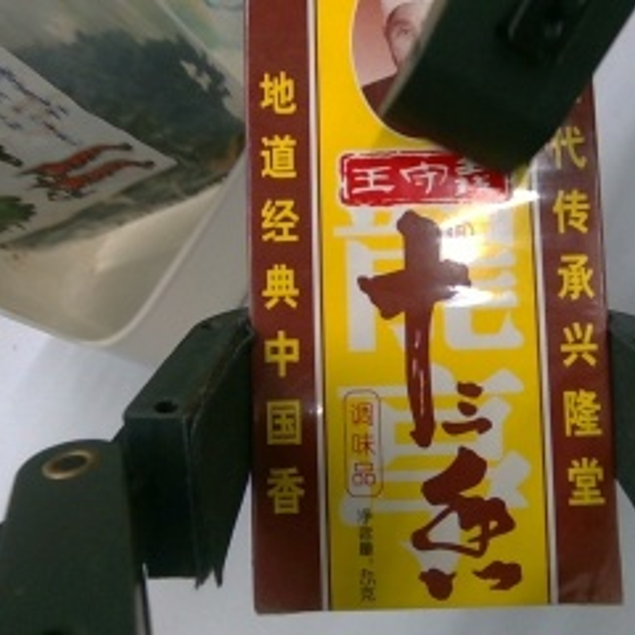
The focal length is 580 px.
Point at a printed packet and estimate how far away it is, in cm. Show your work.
Pixel: (432, 469)
Endpoints: (253, 306), (605, 298)
Size in pixels = sqrt((605 - 253)^2 + (306 - 298)^2) = 352 px
Actual size ≈ 5.2 cm
Distance from the camera = focal length * actual size / size in pixels = 580 * 5.2 / 352 = 8.6 cm
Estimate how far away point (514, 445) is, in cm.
8.4
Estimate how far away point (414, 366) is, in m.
0.08
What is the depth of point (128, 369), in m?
0.28
